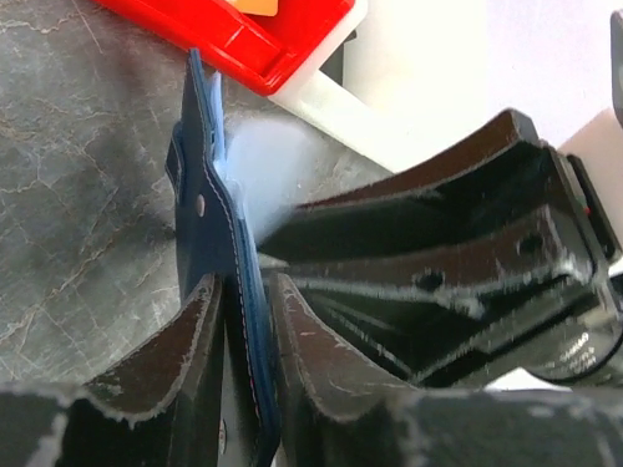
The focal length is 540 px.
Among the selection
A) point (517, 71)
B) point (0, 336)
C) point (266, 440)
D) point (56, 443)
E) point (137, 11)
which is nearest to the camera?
point (56, 443)

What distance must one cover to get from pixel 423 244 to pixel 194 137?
103mm

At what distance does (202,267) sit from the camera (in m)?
0.169

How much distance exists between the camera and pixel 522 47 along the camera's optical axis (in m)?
0.671

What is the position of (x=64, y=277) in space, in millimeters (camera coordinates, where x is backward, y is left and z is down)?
(-213, 103, 18)

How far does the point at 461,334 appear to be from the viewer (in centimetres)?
19.0

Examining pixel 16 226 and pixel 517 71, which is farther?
pixel 517 71

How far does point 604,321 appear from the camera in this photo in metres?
0.167

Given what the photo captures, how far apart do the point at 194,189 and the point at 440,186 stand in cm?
9.1

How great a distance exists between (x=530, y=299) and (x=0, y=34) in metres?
0.210

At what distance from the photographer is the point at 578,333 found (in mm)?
179

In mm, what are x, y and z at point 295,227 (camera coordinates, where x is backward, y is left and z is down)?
(-222, 7, -3)

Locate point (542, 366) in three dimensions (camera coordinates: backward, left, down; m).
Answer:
(-0.213, -0.086, 0.050)

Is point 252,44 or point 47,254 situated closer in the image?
point 47,254

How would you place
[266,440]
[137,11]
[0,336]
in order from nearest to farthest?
[266,440], [0,336], [137,11]

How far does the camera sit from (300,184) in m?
0.371

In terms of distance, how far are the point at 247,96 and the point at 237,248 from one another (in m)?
0.211

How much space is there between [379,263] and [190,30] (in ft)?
0.444

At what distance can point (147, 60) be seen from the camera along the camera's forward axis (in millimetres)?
256

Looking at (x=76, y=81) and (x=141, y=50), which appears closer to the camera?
(x=76, y=81)

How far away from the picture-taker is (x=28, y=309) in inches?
7.85

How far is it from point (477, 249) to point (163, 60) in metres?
0.179

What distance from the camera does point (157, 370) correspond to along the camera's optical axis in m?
0.083
